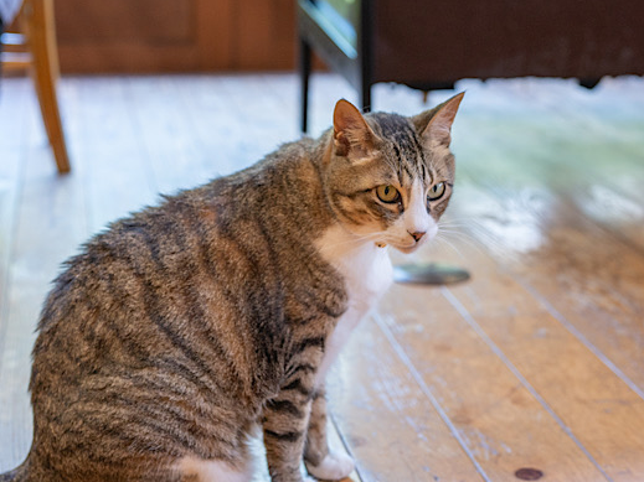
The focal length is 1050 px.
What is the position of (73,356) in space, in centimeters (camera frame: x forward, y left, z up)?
(128, 31, -14)

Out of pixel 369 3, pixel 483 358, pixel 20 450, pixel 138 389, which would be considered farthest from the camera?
pixel 369 3

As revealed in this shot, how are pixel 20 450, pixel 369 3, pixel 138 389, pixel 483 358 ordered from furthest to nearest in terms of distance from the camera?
1. pixel 369 3
2. pixel 483 358
3. pixel 20 450
4. pixel 138 389

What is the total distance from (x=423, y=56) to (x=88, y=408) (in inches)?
56.4

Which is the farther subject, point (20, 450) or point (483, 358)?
point (483, 358)

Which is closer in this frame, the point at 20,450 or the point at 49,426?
the point at 49,426

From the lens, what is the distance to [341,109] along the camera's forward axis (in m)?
1.27

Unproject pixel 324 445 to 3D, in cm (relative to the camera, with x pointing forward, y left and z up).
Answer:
(147, 0, -28)

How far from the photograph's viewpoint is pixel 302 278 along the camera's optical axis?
1323 millimetres

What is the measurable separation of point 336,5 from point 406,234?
1597mm

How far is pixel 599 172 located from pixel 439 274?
1.02 meters

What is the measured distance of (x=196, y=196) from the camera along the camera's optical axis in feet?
4.62

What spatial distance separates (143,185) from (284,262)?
1548mm

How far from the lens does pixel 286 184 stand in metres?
1.37

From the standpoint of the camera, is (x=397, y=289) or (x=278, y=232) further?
(x=397, y=289)

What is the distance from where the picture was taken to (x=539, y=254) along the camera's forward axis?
94.1 inches

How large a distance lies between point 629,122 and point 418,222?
258 centimetres

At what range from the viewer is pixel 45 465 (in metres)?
1.28

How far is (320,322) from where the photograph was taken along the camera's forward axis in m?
1.33

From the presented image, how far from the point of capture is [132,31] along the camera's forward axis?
14.7ft

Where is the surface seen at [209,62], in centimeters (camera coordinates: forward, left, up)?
(456, 49, 78)

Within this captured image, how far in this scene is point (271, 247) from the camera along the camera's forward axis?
1.34 metres

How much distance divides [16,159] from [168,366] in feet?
6.45
